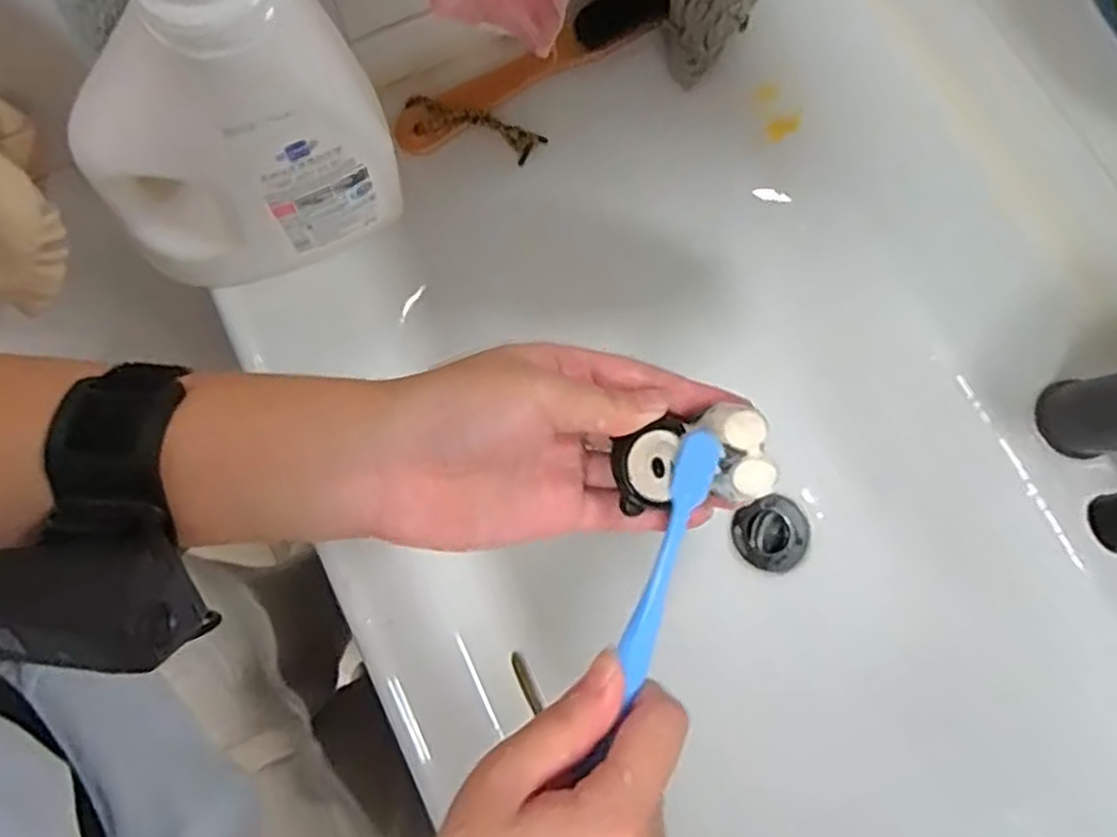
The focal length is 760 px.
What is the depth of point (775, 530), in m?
0.60
